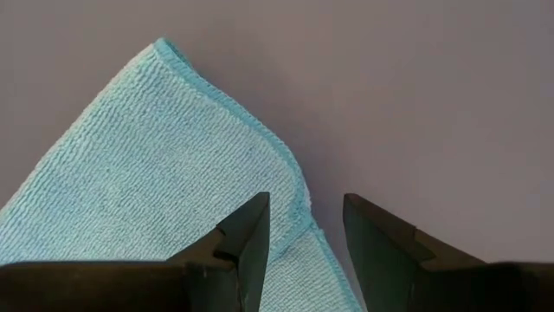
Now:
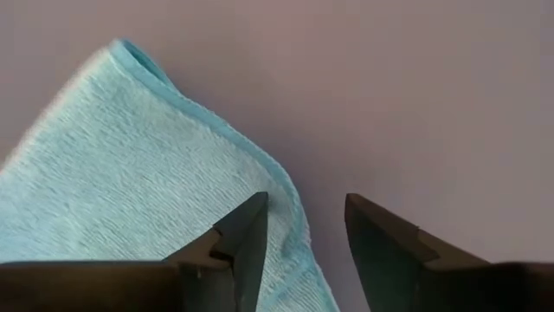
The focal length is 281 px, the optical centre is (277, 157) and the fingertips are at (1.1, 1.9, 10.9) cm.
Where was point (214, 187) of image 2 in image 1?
[229, 159]
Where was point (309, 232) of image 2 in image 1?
[310, 197]
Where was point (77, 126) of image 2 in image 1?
[123, 104]
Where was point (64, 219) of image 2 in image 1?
[105, 183]
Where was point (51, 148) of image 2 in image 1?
[100, 122]
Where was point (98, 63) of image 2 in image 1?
[144, 54]
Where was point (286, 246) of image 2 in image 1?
[290, 208]
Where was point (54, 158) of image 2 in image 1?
[102, 130]
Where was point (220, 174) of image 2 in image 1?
[235, 149]
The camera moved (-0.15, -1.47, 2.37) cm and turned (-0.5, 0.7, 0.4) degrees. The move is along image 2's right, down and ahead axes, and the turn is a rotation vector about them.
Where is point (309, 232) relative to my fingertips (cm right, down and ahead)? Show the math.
In image 1: (310, 197)
Lens distortion: small
Corrected for the turn = (310, 197) rotated by (0.5, -0.7, -0.4) degrees = (307, 194)
Parallax in y = 194 − 232 = -38 px
Pixels from centre = 194 − 157 = 37 px
Depth = (focal length × move down − pixels from centre × move ahead) / parallax = (281 × (-1.47) − 37 × 2.37) / (-38) = (-413.07 − 87.69) / (-38) = -500.76 / (-38) = 13.2 cm
Right of the camera = (x − centre x) × depth / focal length = (309 − 277) × 13.2 / 281 = 1.5 cm
Down from the camera = (y − centre y) × depth / focal length = (232 − 157) × 13.2 / 281 = 3.5 cm
Offset = (right, down, depth) − fingertips = (1.5, 3.5, 13.2) − (1.1, 1.9, 10.9) = (0.4, 1.6, 2.3) cm
Between the fingers? no
